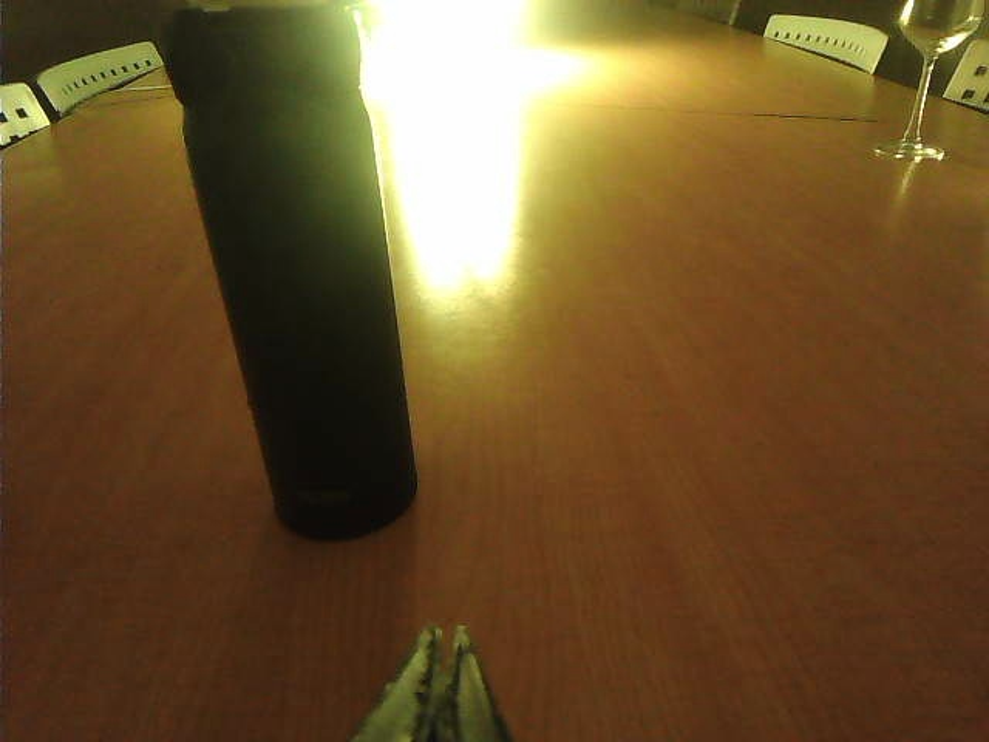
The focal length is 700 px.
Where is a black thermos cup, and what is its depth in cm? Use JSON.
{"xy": [266, 78], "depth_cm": 21.7}
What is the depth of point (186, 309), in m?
0.527
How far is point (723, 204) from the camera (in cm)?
71.6
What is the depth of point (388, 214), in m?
0.720
